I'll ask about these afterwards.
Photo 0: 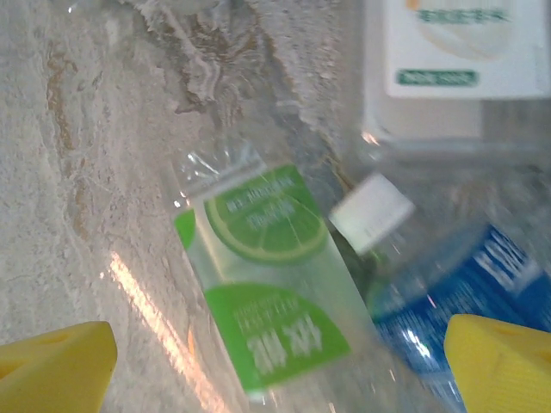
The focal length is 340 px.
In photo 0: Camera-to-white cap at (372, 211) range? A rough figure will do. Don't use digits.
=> five inches
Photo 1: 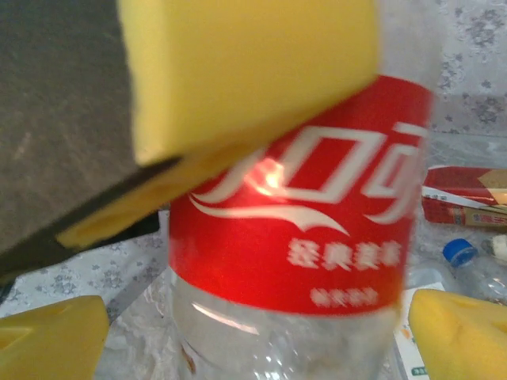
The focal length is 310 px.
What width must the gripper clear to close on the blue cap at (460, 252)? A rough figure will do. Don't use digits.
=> one inch
